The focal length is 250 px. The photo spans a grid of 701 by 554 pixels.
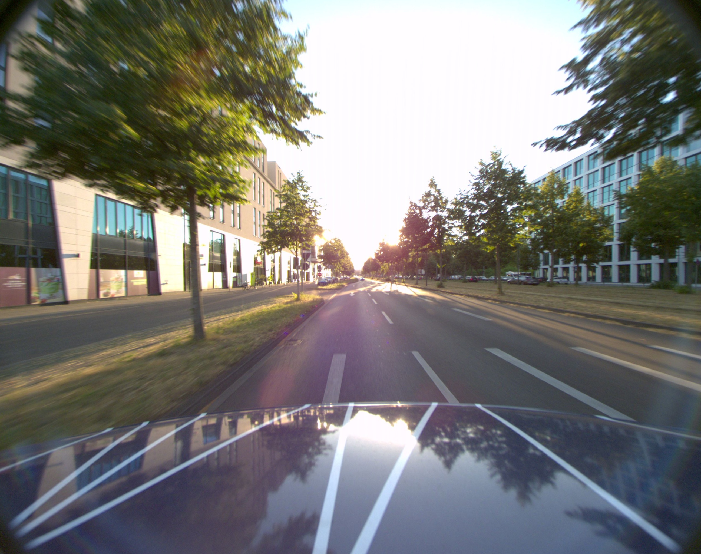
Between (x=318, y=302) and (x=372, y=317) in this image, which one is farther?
(x=318, y=302)

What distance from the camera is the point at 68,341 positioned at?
7153 millimetres

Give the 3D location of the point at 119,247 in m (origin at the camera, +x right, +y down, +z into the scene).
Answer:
(-16.27, -2.27, 17.27)

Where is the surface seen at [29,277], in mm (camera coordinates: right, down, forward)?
(-16302, -112, 12465)

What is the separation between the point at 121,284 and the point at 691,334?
2657cm

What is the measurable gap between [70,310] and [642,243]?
1758 inches

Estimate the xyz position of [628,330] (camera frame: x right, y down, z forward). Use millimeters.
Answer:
(7200, 1326, 6396)

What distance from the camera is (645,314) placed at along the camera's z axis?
27.1ft

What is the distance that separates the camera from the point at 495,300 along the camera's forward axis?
1298 centimetres

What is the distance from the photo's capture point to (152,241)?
66.0ft

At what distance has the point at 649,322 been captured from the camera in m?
6.90

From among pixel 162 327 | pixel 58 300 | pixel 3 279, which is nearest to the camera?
pixel 162 327

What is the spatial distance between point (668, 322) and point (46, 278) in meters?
26.0

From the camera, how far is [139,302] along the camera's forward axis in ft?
53.6

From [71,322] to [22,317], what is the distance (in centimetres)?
279

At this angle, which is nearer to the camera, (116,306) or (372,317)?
(372,317)

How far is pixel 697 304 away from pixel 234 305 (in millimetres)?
23493

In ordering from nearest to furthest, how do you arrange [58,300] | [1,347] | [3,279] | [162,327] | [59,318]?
[1,347], [162,327], [59,318], [3,279], [58,300]

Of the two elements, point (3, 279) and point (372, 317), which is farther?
point (3, 279)

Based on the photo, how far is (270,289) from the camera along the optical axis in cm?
3142

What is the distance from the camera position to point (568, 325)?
7.40 metres

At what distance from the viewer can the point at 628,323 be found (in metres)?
6.75

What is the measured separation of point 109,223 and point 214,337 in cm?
1695
